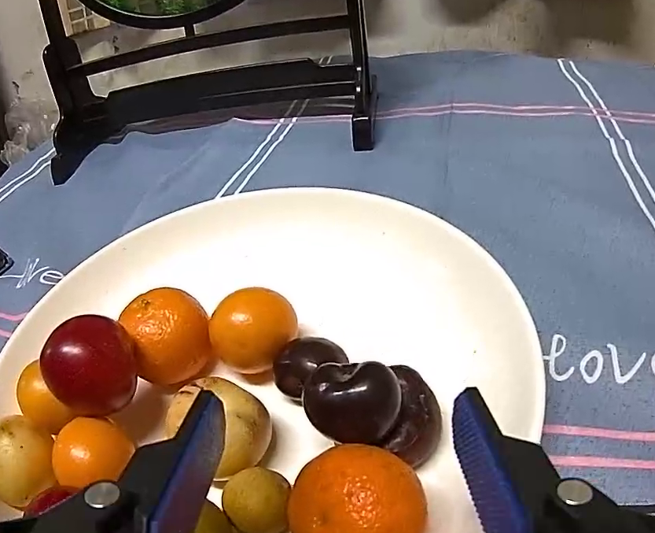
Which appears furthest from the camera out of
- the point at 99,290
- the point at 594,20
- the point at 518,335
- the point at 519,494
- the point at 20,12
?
the point at 20,12

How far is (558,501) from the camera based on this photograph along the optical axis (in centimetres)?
6.9

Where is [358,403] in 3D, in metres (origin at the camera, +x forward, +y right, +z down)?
(0.146, 0.010, 0.042)

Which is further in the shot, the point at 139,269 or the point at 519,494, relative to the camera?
the point at 139,269

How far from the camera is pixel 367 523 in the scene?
12.1cm

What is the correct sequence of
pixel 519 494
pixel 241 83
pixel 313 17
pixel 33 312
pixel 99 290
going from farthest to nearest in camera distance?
pixel 241 83
pixel 313 17
pixel 99 290
pixel 33 312
pixel 519 494

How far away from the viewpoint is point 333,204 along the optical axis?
27.5cm

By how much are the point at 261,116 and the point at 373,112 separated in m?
0.128

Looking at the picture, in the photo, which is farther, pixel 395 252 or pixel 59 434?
pixel 395 252

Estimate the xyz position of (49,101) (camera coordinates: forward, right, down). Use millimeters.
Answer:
(1298, -891, -529)

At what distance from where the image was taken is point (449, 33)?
3.144 feet

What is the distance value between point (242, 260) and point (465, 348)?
0.141m

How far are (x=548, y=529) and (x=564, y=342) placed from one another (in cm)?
15.5

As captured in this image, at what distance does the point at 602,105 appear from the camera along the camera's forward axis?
0.382 meters

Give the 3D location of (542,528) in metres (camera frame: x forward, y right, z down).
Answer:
(0.066, 0.036, 0.044)

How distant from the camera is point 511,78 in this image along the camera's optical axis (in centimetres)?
46.5

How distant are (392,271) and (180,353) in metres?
0.114

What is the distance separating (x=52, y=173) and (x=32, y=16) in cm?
111.4

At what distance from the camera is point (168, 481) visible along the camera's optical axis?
0.081m

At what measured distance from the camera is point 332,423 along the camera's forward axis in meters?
0.149

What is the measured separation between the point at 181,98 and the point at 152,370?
373 mm

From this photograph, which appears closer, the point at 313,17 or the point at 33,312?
the point at 33,312

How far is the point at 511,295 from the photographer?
0.628 feet
